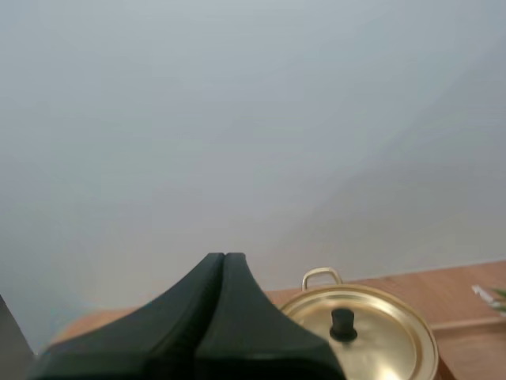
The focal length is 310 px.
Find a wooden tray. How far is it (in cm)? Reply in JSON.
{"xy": [473, 344], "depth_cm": 35.8}
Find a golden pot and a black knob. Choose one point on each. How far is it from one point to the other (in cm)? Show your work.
Golden pot: pixel (380, 340), depth ≈ 30.4 cm
Black knob: pixel (343, 332), depth ≈ 30.5 cm
Difference in the image plane ≈ 3.8 cm
Depth difference = 30.5 − 30.4 = 0.1 cm
Straight-line distance = √(difference in the image plane² + depth difference²) = √(3.8² + 0.1²) = 3.8 cm
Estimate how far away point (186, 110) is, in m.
0.43
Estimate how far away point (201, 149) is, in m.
0.45
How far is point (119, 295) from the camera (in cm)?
53.9
